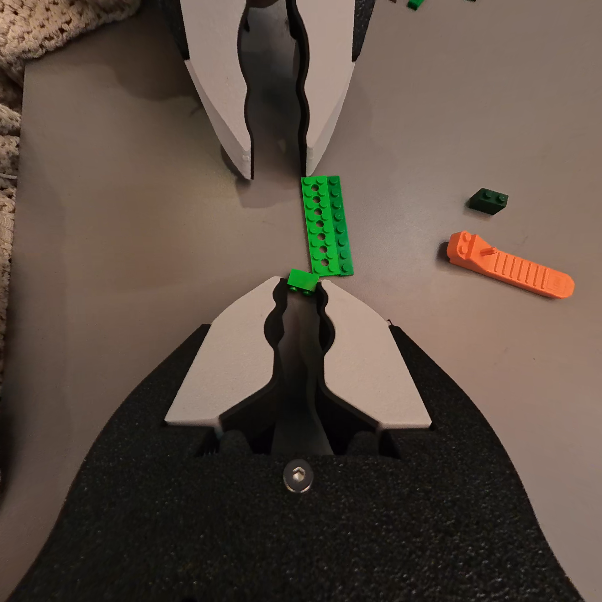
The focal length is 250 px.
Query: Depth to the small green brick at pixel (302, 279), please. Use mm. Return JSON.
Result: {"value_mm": 140}
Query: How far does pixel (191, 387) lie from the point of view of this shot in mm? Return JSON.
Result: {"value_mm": 71}
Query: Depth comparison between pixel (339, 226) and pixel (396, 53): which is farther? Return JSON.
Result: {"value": "pixel (396, 53)"}
